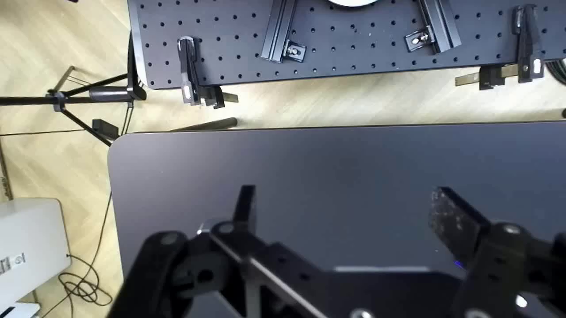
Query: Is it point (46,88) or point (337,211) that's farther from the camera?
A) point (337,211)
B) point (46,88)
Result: B)
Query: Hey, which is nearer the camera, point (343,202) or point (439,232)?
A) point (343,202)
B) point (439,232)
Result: B)
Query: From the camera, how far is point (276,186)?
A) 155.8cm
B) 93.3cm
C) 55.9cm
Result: C)
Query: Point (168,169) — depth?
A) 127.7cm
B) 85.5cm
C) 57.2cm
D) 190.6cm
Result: C)
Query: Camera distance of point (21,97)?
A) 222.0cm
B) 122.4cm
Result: B)
